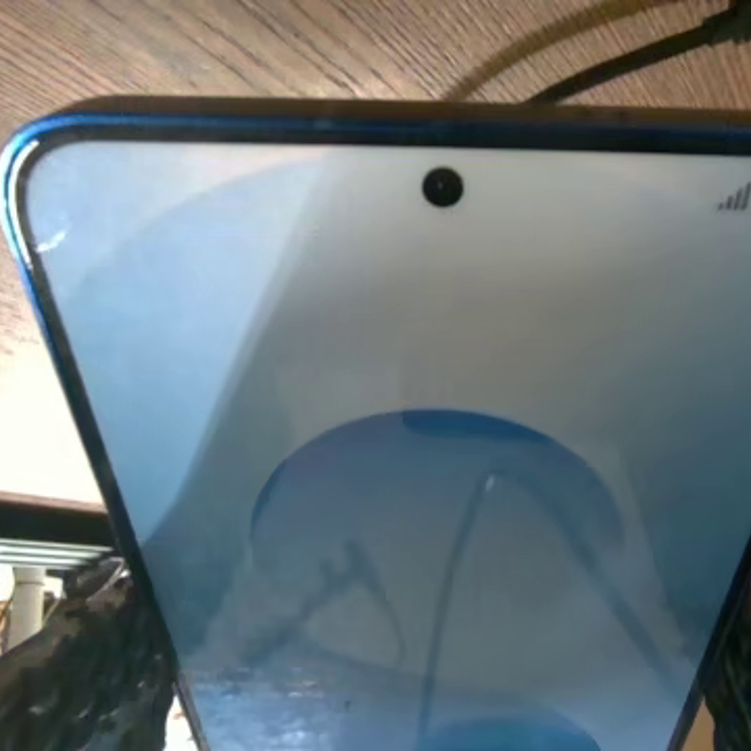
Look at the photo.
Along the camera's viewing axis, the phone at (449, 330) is 6.5 cm out.
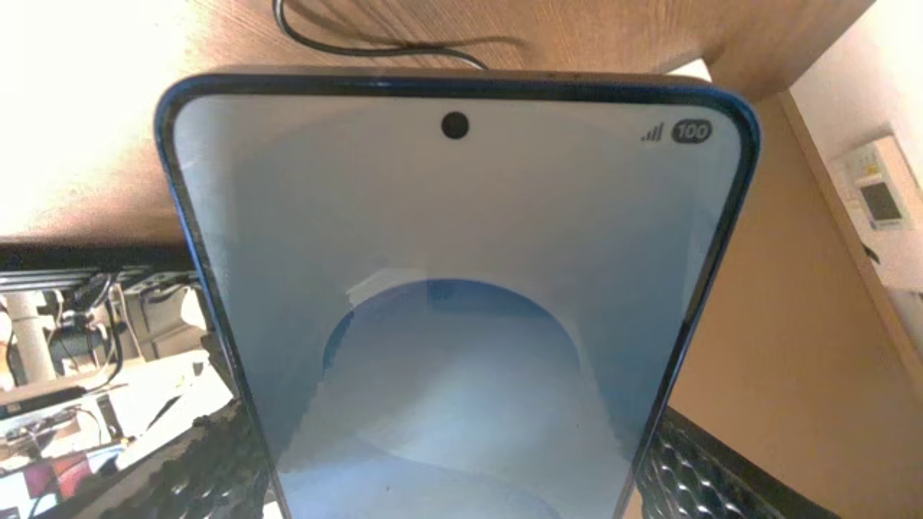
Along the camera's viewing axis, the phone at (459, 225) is 6.7 cm out.
